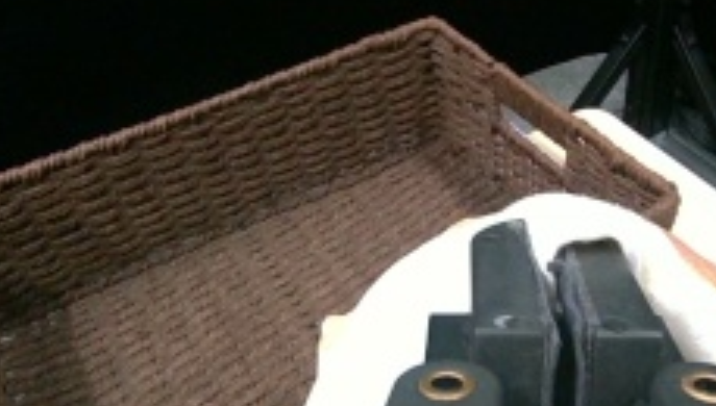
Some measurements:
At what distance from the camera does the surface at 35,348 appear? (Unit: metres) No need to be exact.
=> 0.50 m
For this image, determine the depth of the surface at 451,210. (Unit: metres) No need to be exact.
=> 0.53 m
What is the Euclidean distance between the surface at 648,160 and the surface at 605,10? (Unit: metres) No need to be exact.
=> 1.04 m
